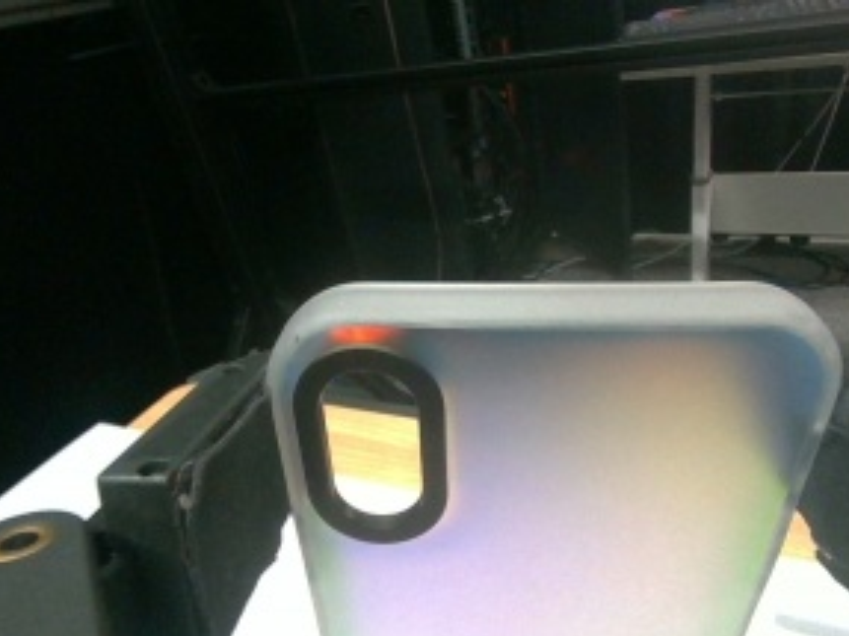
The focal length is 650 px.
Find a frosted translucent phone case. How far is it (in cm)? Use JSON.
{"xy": [560, 593], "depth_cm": 8.8}
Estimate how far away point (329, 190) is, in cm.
138.7
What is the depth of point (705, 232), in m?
1.58
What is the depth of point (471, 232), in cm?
173.6
